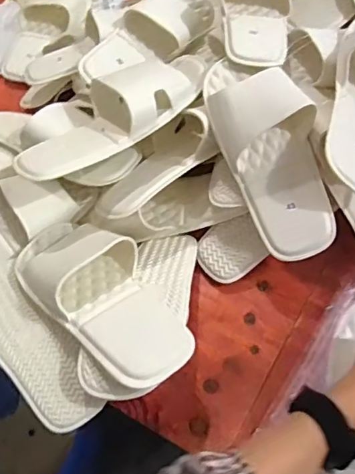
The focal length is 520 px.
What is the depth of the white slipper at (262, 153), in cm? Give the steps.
Edges: (246, 77), (322, 253)
Physical size across the view ≈ 22.5 cm
Apparent size = √((322 − 246)² + (253 − 77)²) = 192 px
Depth = focal length × physical size / apparent size = 520 × 22.5 / 192 = 60.9 cm
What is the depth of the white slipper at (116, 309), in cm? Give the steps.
Edges: (38, 236), (174, 374)
Physical size across the view ≈ 21.9 cm
Apparent size = √((174 − 38)² + (374 − 236)²) = 194 px
Depth = focal length × physical size / apparent size = 520 × 21.9 / 194 = 58.7 cm
